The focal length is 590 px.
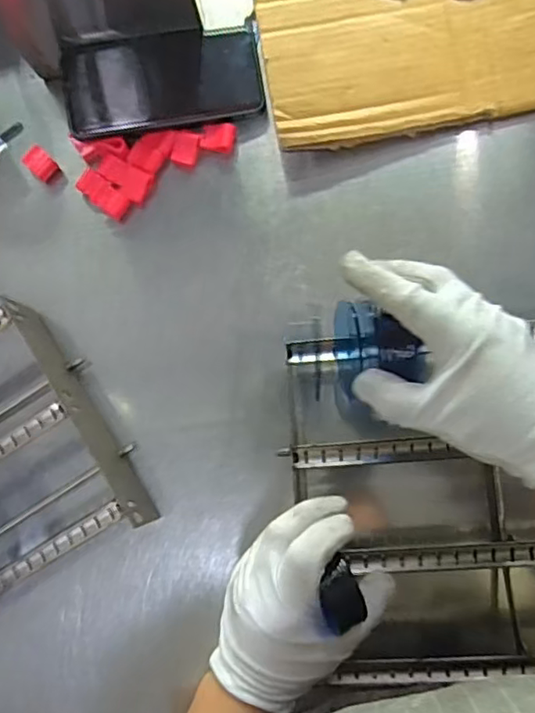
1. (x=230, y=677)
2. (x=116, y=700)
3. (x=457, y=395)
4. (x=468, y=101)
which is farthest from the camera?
(x=468, y=101)

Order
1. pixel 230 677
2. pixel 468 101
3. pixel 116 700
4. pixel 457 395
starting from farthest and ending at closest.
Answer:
1. pixel 468 101
2. pixel 116 700
3. pixel 230 677
4. pixel 457 395

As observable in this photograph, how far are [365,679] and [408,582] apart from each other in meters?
0.20

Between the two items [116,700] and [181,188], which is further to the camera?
[181,188]

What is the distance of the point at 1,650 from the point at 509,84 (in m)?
0.62

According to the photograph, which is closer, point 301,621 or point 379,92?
point 301,621

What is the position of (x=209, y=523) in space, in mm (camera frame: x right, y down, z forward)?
(-48, 137, 473)

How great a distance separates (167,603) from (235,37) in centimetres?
47.5

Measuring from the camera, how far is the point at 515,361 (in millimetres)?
316

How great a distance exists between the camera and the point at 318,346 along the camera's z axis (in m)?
0.43

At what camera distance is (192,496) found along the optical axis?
48.1cm

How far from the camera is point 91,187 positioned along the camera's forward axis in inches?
20.61

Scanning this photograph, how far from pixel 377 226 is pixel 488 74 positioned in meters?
0.15

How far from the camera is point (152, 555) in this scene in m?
0.47

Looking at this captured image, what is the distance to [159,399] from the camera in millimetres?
501

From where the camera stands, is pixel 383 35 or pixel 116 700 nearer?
pixel 116 700

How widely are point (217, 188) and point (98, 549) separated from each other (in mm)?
322

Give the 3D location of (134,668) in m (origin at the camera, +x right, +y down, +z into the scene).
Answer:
(-0.108, 0.252, 0.454)

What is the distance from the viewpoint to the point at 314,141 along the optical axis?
0.51 metres

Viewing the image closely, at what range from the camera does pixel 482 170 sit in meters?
0.50

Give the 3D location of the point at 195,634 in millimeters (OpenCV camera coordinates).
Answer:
(-58, 222, 451)

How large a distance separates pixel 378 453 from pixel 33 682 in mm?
344

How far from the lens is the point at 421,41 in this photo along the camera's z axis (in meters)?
0.51
